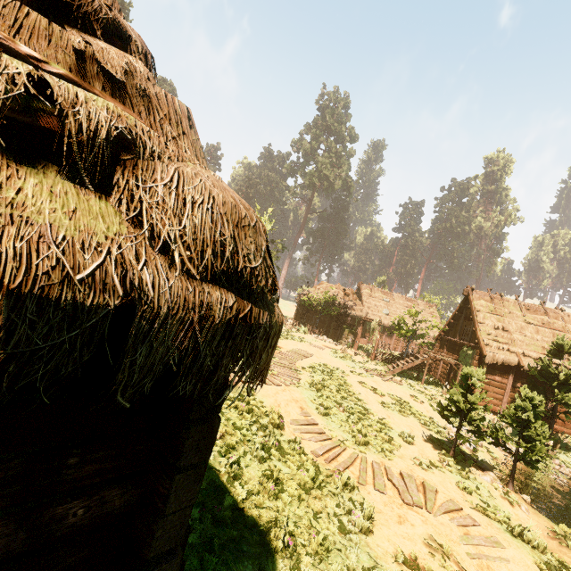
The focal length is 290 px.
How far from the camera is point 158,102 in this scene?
7.62 ft

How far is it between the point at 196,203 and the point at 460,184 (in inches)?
3512

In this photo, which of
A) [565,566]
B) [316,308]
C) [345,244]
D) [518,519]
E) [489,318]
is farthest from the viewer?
[345,244]

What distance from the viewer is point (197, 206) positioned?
165cm

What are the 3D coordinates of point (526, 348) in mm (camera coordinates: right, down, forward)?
(15665, 4083, 18531)

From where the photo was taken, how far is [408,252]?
7631cm

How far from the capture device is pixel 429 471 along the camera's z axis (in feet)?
31.5

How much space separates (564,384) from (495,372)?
3512mm

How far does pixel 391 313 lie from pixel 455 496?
32.0 metres

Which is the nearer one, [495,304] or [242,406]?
[242,406]

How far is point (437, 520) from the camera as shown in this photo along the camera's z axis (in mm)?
7094

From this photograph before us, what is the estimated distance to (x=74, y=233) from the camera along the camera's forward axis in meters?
1.19

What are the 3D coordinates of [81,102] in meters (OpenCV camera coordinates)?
(-0.97, -0.88, 1.36)

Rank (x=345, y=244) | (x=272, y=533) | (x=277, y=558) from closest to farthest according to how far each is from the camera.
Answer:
(x=277, y=558) → (x=272, y=533) → (x=345, y=244)

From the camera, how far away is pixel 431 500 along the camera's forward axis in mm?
7719

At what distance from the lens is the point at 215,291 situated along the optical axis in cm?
174

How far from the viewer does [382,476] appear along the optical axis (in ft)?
26.9

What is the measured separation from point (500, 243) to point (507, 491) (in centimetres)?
8622

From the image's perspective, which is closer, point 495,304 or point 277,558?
point 277,558

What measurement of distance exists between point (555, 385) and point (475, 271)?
7172 cm

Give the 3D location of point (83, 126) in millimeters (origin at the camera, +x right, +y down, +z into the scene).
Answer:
(-945, -745, 1335)

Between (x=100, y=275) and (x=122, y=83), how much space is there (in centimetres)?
177

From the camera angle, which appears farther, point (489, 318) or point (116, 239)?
point (489, 318)
